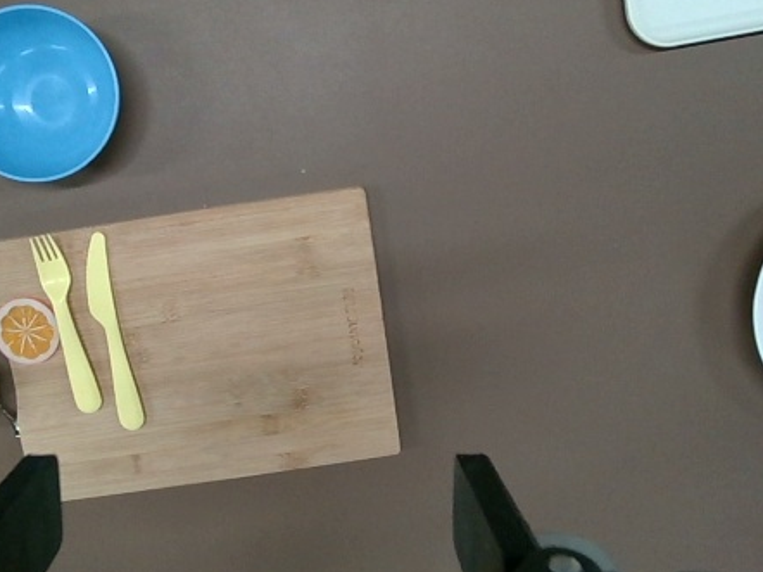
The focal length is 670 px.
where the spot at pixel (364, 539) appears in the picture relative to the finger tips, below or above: below
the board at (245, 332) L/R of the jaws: left
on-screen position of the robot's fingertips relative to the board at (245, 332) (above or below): below
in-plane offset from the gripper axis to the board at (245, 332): left by 0.037 metres, down by 0.072 metres
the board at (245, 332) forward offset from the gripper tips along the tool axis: 0.403 metres
